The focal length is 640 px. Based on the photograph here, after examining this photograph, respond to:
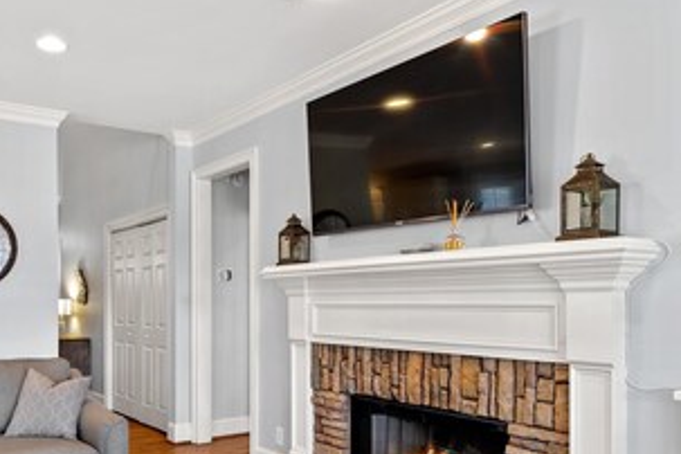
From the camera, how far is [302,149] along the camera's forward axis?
4.17 metres

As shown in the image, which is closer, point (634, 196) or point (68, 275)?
point (634, 196)

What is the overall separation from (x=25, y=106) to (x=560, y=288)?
3720mm

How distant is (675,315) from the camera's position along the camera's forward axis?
2.47 m

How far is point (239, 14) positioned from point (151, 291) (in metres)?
3.18

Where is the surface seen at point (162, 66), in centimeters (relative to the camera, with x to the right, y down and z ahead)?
(-109, -95, 386)

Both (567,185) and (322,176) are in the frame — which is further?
(322,176)

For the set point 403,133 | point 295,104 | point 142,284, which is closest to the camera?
point 403,133

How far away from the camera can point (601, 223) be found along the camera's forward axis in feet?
8.58

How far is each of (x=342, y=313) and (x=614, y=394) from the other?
1.55 m

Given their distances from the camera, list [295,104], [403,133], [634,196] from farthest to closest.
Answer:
[295,104]
[403,133]
[634,196]

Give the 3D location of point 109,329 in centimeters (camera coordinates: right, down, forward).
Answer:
(-248, 109, 641)

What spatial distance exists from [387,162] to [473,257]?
2.77ft

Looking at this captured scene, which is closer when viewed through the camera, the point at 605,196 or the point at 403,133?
the point at 605,196

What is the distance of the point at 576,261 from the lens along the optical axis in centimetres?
255

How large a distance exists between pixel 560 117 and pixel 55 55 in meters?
2.67

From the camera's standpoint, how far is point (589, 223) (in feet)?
8.49

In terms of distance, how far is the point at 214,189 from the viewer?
545 cm

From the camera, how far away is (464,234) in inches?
125

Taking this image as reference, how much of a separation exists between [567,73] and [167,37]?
1.99 m

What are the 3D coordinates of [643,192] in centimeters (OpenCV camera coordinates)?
(111, -11, 261)

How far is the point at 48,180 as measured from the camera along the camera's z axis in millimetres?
4490

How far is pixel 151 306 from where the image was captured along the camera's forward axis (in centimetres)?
567
